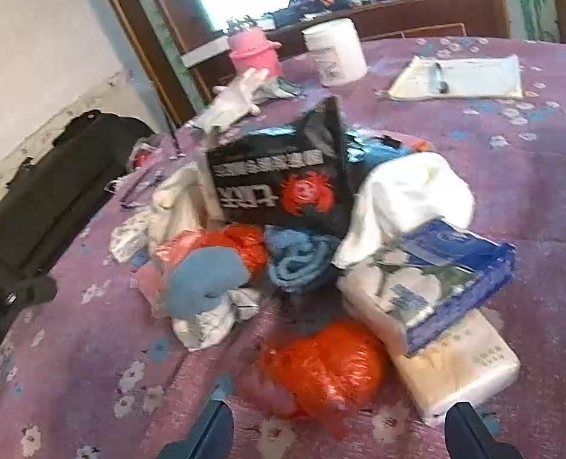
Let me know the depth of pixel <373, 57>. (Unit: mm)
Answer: Roughly 603 mm
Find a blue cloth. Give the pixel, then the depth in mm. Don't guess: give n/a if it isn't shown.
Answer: <295, 260>, 197 mm
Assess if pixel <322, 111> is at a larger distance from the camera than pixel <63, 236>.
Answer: No
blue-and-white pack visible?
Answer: Yes
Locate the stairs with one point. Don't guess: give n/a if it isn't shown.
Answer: n/a
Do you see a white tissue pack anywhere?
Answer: Yes
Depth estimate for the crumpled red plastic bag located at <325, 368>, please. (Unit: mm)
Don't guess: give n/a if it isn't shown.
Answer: Roughly 151 mm
